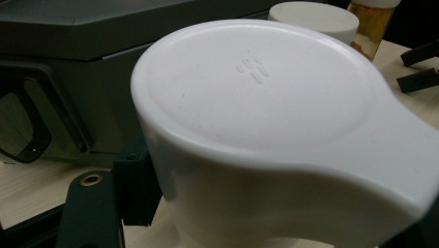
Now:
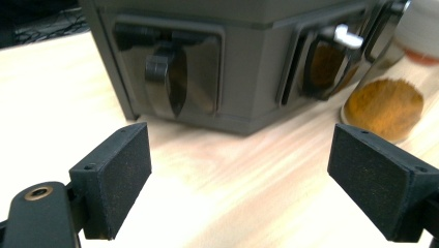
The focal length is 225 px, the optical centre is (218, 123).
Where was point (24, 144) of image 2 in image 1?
out of view
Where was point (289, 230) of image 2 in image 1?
out of view
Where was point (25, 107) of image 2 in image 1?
out of view
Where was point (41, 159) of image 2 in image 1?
out of view
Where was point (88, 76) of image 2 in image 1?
out of view
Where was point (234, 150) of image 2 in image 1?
hidden
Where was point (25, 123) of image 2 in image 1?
out of view
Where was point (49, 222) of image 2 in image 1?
on the gripper
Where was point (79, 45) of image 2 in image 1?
out of view
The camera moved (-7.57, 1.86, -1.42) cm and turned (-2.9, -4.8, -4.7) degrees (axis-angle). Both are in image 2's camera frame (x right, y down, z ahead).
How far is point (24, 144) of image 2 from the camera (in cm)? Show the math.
In image 1: out of view, so can't triangulate
Depth ≈ 19.8 cm
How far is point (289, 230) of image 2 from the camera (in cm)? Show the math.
In image 1: out of view, so can't triangulate
Depth ≈ 15.2 cm
